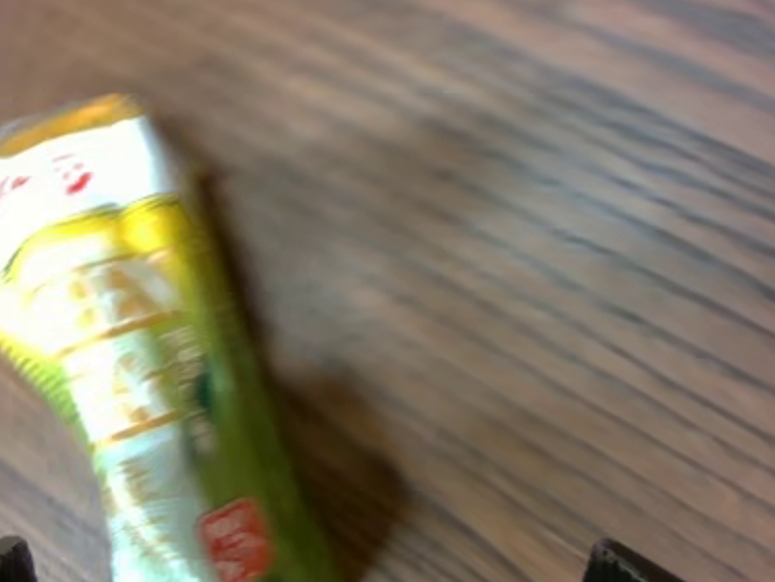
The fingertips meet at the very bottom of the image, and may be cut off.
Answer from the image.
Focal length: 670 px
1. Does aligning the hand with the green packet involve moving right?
no
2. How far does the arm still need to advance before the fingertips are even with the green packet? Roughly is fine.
5 centimeters
